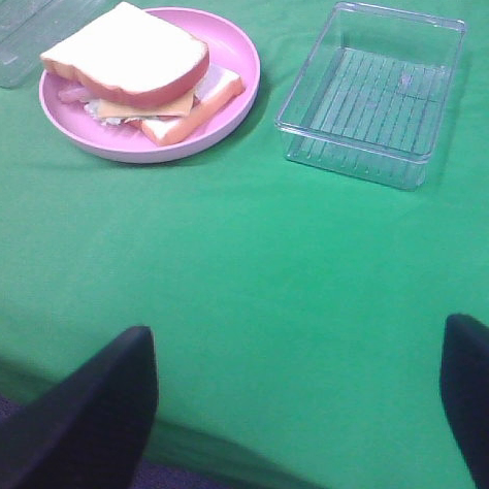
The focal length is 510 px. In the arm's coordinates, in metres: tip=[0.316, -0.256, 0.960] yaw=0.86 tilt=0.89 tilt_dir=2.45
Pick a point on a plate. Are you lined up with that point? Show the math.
Plate: pixel (124, 143)
Spot straight below the gripper: (293, 461)
Offset right in the image ~ -0.152 m
Offset up in the image ~ 0.269 m
Image right, in the arm's axes = (cos(yaw), sin(yaw)) = (cos(0.86), sin(0.86)) = (0.652, 0.758)
Image up, in the arm's axes = (-sin(yaw), cos(yaw)) = (-0.758, 0.652)
Move = offset right * image right + offset up * image up = -0.152 * (0.652, 0.758) + 0.269 * (-0.758, 0.652) = (-0.303, 0.060) m
Goal = tip + move = (0.316, -0.256) + (-0.303, 0.060) = (0.013, -0.196) m
Distance to move = sqrt((-0.303)**2 + 0.060**2) = 0.309 m
Lined up (within 0.02 m)? 0.309 >= 0.02, so no
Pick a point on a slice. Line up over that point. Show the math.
Slice: pixel (133, 58)
Spot straight below the gripper: (293, 461)
Offset right in the image ~ -0.143 m
Offset up in the image ~ 0.338 m
Image right, in the arm's axes = (cos(yaw), sin(yaw)) = (cos(0.86), sin(0.86)) = (0.652, 0.758)
Image up, in the arm's axes = (-sin(yaw), cos(yaw)) = (-0.758, 0.652)
Move = offset right * image right + offset up * image up = -0.143 * (0.652, 0.758) + 0.338 * (-0.758, 0.652) = (-0.349, 0.112) m
Goal = tip + move = (0.316, -0.256) + (-0.349, 0.112) = (-0.033, -0.144) m
Distance to move = sqrt((-0.349)**2 + 0.112**2) = 0.367 m
Lined up already (within 0.02 m)? 0.367 >= 0.02, so no
